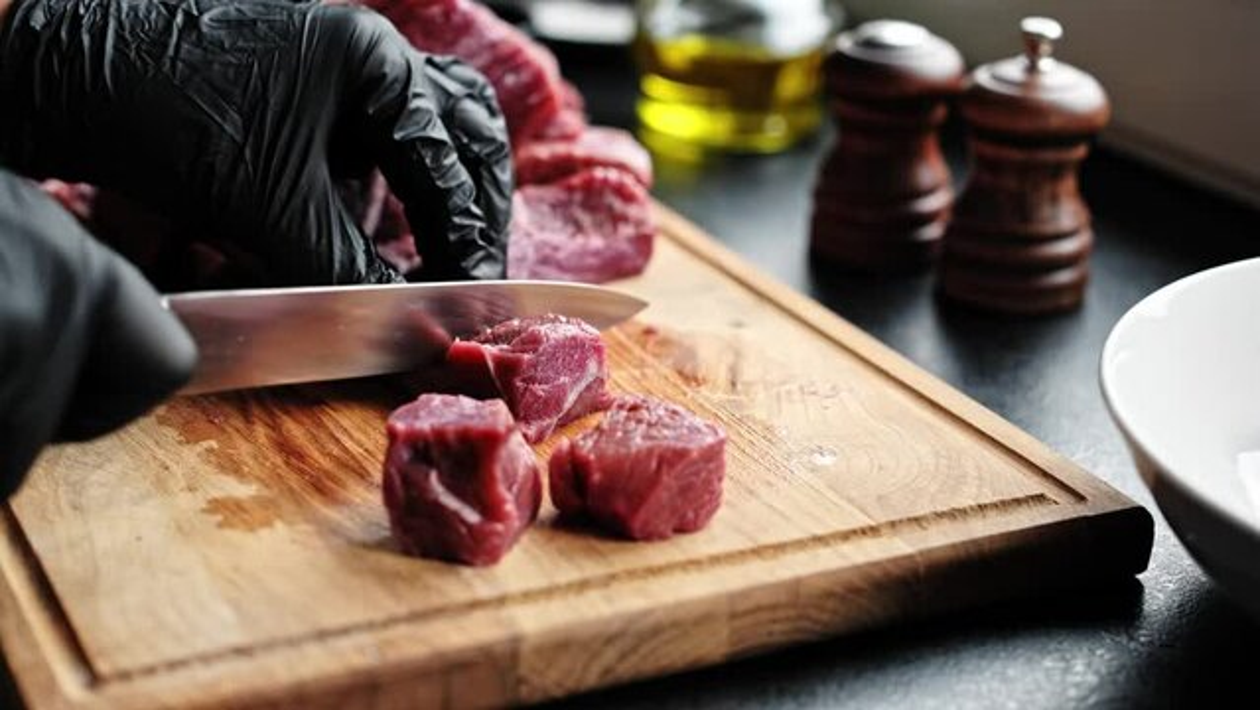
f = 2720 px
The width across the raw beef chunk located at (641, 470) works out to 4.9 centimetres.
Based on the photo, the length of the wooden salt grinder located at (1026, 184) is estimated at 10.5 centimetres.
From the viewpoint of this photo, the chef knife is 84.5 centimetres away.
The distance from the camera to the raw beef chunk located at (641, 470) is 76.8 centimetres.
